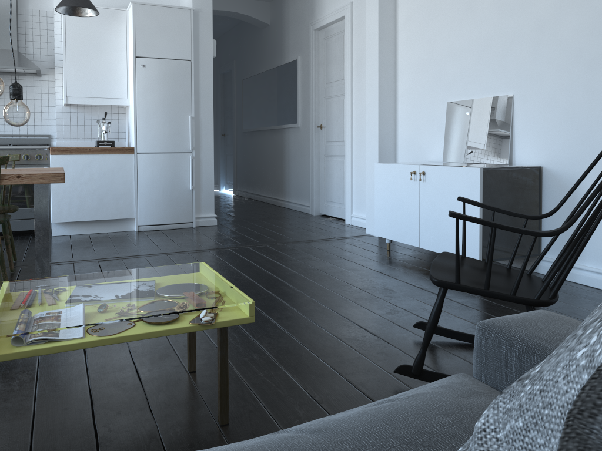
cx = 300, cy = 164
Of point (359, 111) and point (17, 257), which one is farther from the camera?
point (359, 111)

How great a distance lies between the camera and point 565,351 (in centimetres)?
44

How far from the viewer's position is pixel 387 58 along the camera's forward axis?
195 inches

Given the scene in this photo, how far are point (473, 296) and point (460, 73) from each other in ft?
6.43

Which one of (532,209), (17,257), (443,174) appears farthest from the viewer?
(532,209)

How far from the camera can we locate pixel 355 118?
18.7 feet

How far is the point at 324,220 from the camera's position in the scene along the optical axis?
6.14 metres

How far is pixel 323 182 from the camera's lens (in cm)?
652

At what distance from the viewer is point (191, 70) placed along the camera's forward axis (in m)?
5.57

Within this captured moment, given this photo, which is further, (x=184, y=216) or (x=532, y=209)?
(x=532, y=209)

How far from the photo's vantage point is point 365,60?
5114 mm

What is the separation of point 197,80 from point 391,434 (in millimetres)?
5169

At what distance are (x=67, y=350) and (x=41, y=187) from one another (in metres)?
2.15

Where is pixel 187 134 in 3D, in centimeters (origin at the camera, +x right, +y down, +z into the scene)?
(-122, -31, 557)

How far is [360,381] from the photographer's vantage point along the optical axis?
6.25ft

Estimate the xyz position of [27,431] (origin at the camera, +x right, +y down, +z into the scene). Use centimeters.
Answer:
(-83, 82, 158)

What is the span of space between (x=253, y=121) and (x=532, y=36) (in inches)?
220

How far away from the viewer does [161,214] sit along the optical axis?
17.9 ft

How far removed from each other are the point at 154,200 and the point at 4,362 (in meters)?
3.38

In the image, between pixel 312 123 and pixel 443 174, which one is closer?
pixel 443 174

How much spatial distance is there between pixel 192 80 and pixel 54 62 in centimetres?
161

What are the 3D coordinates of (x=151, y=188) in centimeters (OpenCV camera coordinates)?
(-156, 25, 541)

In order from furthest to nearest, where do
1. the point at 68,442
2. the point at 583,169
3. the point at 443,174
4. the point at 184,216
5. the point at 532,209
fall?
1. the point at 532,209
2. the point at 184,216
3. the point at 443,174
4. the point at 583,169
5. the point at 68,442
